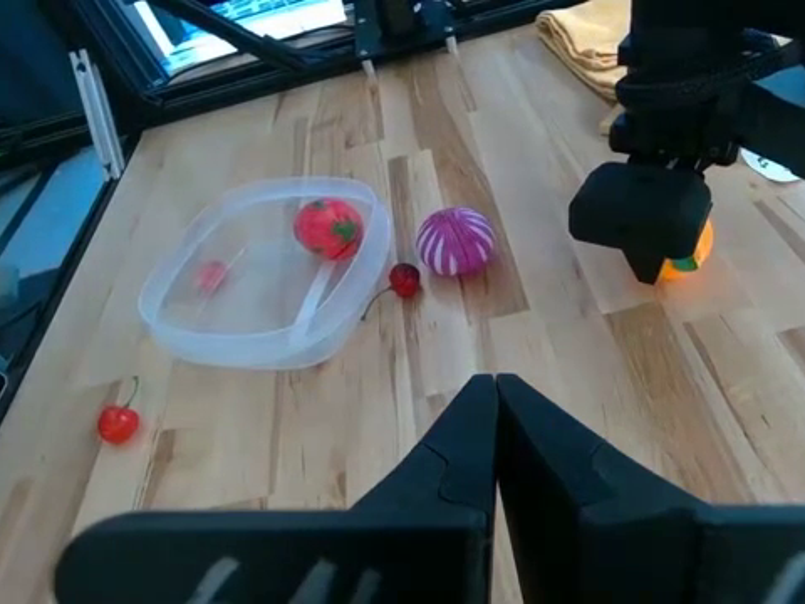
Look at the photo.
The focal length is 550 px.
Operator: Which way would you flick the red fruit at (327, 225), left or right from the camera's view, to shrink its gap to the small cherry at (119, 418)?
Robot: left
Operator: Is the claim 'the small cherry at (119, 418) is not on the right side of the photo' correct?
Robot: yes
